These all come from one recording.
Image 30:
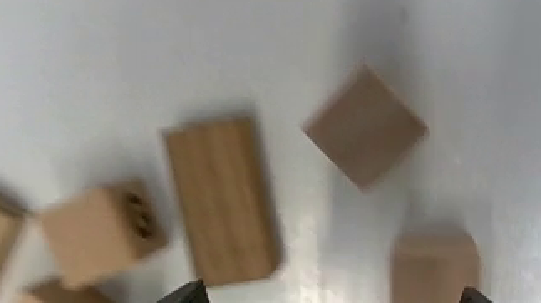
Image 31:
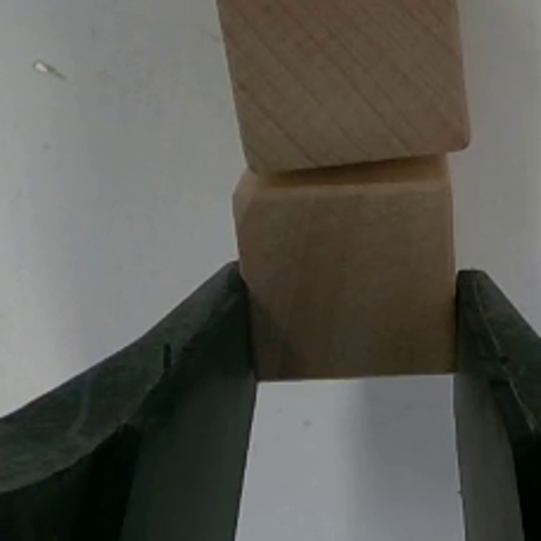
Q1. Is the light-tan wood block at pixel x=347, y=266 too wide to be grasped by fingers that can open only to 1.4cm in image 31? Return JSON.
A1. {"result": true}

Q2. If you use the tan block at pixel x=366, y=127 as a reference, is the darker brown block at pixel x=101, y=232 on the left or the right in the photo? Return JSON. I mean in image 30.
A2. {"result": "left"}

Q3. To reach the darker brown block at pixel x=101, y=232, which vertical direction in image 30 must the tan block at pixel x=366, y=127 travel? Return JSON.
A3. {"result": "down"}

